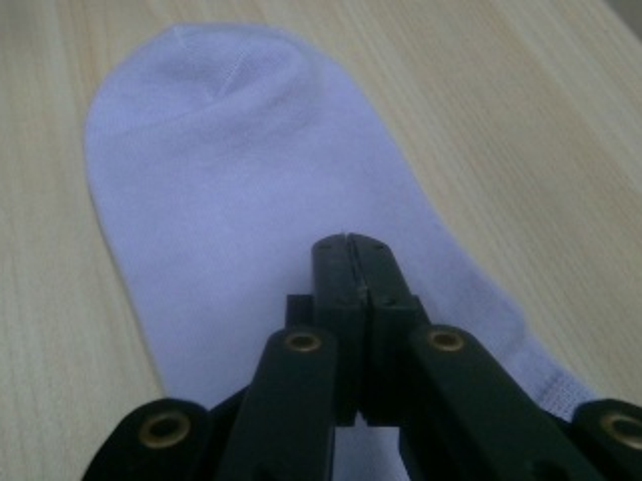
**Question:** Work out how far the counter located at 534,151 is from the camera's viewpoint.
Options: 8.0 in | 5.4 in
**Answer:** 5.4 in

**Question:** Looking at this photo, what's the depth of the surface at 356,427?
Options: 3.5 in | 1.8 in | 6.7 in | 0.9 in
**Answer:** 3.5 in

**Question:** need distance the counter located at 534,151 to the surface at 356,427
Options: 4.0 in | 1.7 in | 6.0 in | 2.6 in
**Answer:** 4.0 in

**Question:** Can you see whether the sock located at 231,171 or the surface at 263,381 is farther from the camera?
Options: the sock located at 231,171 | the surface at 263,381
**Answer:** the sock located at 231,171

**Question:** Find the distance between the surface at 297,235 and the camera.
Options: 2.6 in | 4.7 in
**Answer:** 4.7 in

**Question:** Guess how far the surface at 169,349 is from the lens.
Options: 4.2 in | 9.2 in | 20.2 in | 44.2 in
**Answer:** 4.2 in

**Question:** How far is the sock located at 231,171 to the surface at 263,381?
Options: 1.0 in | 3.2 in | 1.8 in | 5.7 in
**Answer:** 3.2 in

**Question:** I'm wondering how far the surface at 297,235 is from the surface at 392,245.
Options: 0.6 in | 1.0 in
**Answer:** 1.0 in

